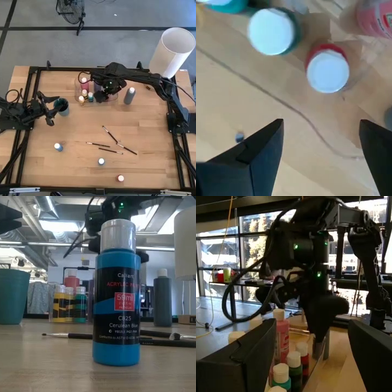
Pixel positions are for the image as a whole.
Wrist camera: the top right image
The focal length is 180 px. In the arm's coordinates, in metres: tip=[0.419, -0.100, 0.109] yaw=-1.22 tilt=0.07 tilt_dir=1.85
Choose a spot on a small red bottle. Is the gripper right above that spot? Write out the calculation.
Small red bottle: at (328, 71)
Where the gripper would land: (321, 78)
Gap right in the image: about 0.002 m
Gap up in the image: about 0.031 m
Image right, in the arm's axes = (cos(yaw), sin(yaw)) = (cos(-1.22), sin(-1.22)) = (0.344, -0.939)
Image up, in the arm's axes = (-sin(yaw), cos(yaw)) = (0.939, 0.344)
Move = gap right * image right + gap up * image up = 0.002 * (0.344, -0.939) + 0.031 * (0.939, 0.344) = (0.030, 0.009) m
New position = tip + move = (0.419, -0.100) + (0.030, 0.009) = (0.449, -0.091) m
Length of the move = sqrt(0.030^2 + 0.009^2) = 0.031 m
Lined up (within 0.02 m)? 0.031 >= 0.02, so no
